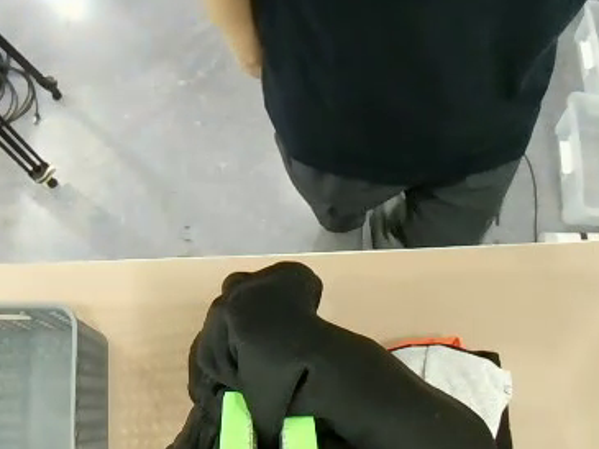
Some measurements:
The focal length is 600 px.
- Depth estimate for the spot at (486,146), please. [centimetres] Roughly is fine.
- Relative to the camera, the spot at (486,146) sits at a depth of 70cm.
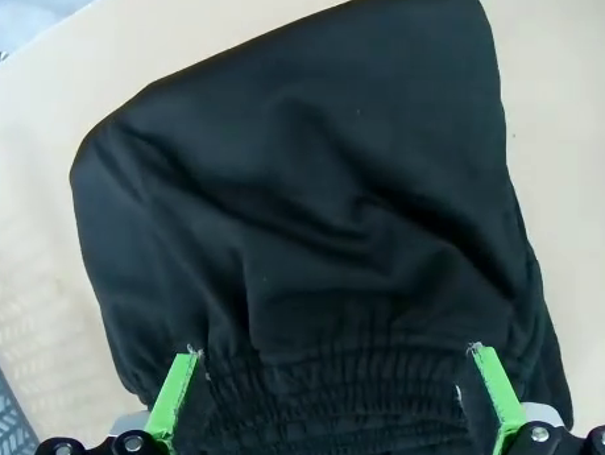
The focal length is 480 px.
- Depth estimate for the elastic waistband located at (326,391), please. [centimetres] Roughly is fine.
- Relative to the camera, the elastic waistband located at (326,391) sits at a depth of 17cm.
